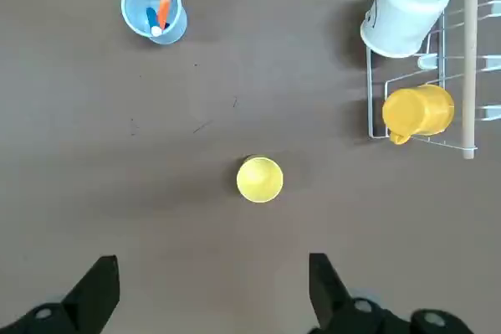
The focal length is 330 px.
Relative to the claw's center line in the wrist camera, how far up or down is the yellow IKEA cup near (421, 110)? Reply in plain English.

6.4 cm up in the wrist view.

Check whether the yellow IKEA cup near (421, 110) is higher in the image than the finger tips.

Yes.

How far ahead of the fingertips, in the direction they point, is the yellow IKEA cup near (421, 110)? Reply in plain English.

28.8 cm in the pointing direction.

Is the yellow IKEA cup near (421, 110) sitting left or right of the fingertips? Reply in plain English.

Easy: right.

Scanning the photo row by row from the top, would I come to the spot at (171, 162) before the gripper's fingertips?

Yes.

